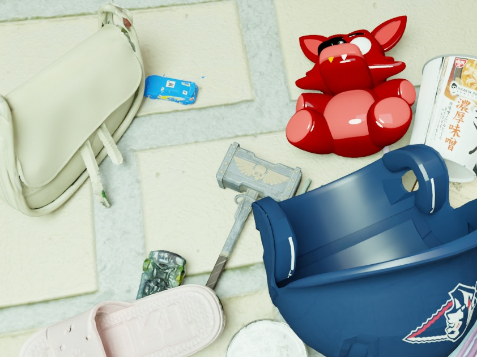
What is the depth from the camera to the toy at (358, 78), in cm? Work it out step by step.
Edge pixels: (355, 31), (355, 157)
True size across the view ≈ 16.4 cm
Size in pixels = 157 - 31 = 126 px
Focal length ≈ 520 px
Distance = focal length * true size / size in pixels = 520 * 16.4 / 126 = 67.7 cm
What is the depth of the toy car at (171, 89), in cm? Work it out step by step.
Edge pixels: (144, 85), (197, 94)
True size across the view ≈ 7.1 cm
Size in pixels = sqrt((197 - 144)^2 + (94 - 85)^2) = 54 px
Distance = focal length * true size / size in pixels = 520 * 7.1 / 54 = 68.4 cm
